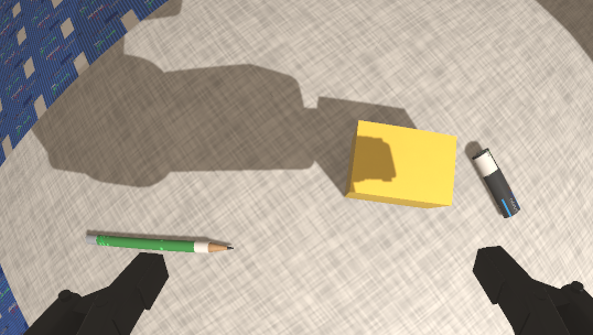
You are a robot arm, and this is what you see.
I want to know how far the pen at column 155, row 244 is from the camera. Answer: 21.5 cm
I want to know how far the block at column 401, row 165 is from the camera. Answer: 17.3 cm
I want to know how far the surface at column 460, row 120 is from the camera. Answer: 22.0 cm
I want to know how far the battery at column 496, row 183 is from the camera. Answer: 19.8 cm
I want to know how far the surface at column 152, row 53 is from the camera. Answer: 24.9 cm
